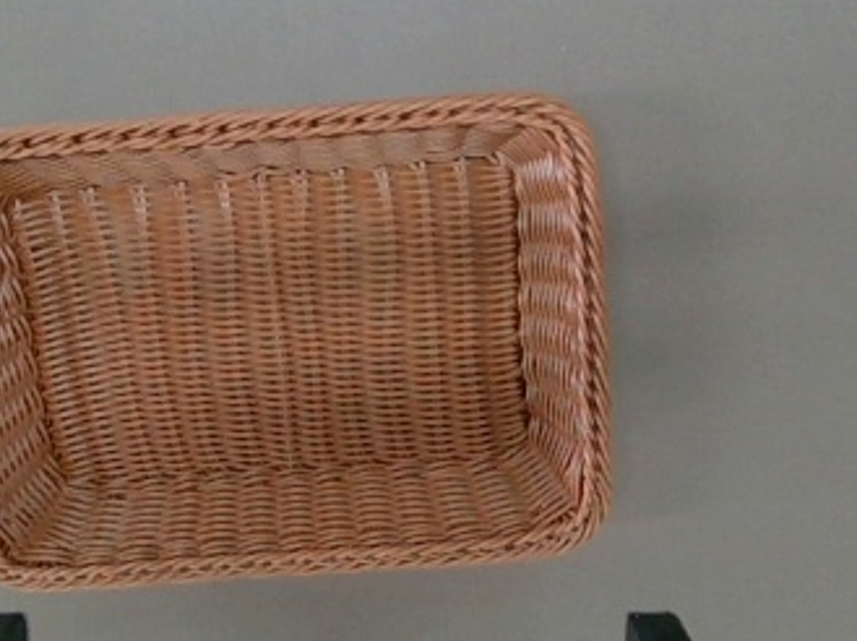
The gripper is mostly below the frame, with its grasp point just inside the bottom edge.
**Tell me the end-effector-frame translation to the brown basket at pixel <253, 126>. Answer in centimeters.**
You'd move 5.7 centimeters to the left, 9.5 centimeters up and 33.1 centimeters forward.

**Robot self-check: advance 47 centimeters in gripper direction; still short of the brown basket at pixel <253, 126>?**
No

